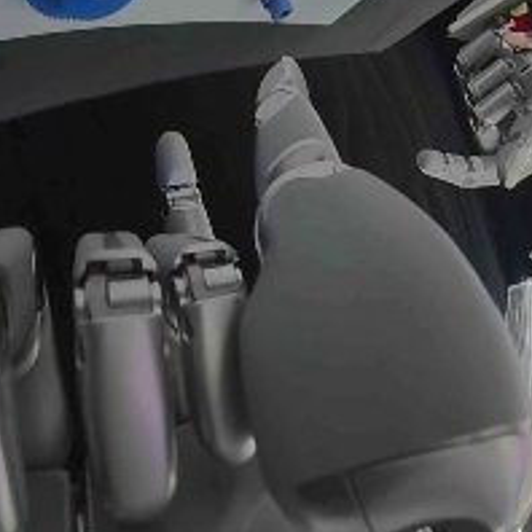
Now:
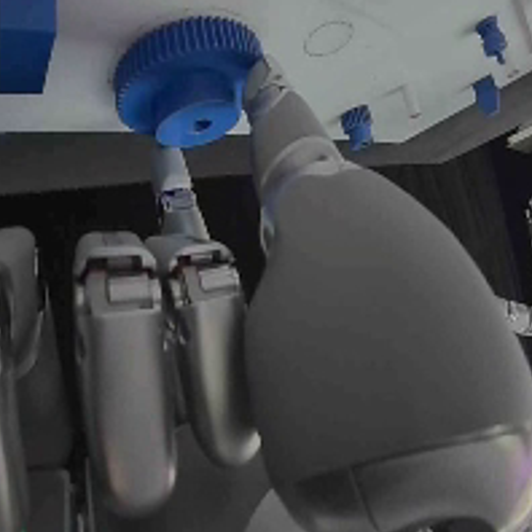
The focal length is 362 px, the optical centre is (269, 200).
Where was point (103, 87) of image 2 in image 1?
out of view
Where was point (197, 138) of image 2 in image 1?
[107, 7]
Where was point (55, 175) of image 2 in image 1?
out of view
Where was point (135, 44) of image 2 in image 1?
out of view
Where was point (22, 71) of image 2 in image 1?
out of view
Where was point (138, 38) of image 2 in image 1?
out of view
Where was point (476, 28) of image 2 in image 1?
out of view
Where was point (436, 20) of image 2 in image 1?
out of view
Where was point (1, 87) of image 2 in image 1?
out of view
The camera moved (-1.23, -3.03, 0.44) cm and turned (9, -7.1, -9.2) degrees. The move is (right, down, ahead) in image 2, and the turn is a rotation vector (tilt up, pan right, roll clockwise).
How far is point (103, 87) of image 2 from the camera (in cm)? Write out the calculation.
Match in image 1: out of view, so can't triangulate
Estimated depth ≈ 12.9 cm
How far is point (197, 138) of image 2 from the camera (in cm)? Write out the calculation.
Match in image 1: (107, 7)
Lens distortion: too large to triangulate
Estimated depth ≈ 13.9 cm
